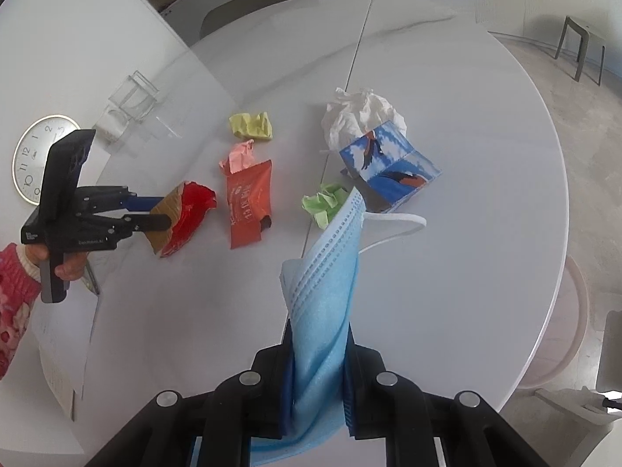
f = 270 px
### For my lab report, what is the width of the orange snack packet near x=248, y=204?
4 cm.

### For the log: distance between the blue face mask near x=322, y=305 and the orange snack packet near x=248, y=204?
17 cm.

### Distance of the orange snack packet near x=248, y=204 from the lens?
23 cm.

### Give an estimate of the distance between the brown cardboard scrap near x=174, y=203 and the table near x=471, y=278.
28 cm.

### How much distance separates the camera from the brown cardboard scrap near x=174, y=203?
25 cm.

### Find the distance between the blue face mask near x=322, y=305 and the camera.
9 cm.

